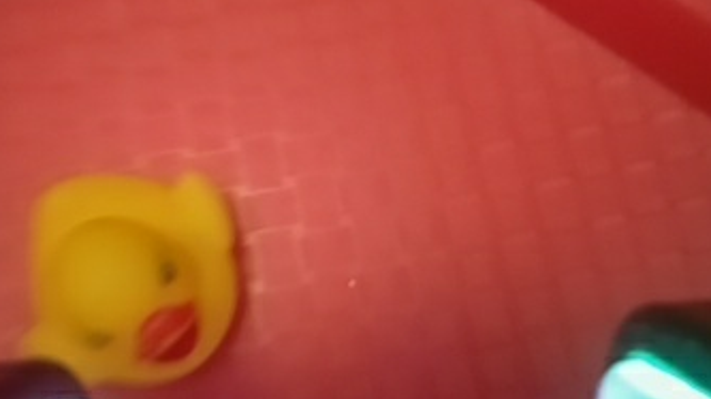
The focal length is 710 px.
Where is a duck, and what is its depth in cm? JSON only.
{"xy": [135, 263], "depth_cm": 9.9}
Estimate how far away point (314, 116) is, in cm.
12.5
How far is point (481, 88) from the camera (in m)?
0.127
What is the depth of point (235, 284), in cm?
11.7
